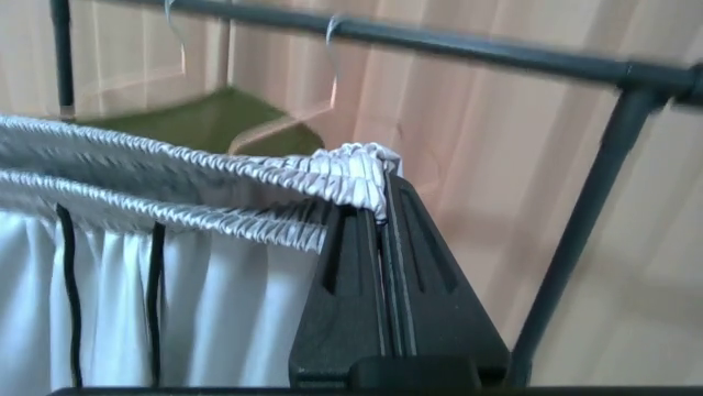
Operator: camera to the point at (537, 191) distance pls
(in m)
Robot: 0.572 meters or so.
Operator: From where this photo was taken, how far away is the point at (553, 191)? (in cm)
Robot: 56.3 centimeters, roughly.
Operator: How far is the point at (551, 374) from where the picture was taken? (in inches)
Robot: Looks like 25.6 inches.
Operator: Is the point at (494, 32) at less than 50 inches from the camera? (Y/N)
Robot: Y
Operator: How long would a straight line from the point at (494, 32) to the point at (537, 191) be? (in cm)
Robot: Close to 25.7 centimeters.
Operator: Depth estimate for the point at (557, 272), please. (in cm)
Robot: Looks like 32.2 centimeters.
